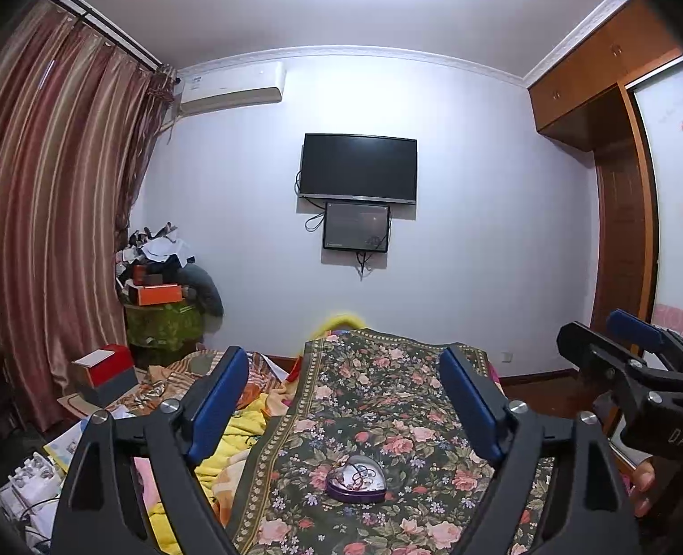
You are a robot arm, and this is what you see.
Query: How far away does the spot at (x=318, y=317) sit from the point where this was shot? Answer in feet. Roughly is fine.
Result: 6 ft
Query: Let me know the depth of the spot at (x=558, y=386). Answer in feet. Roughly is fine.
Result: 5 ft
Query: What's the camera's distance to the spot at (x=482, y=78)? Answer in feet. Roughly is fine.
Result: 5 ft
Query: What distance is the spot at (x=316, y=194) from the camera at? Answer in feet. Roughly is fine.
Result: 5 ft
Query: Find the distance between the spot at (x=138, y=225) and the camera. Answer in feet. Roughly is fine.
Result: 6 ft
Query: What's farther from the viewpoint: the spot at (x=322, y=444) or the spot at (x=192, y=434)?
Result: the spot at (x=322, y=444)
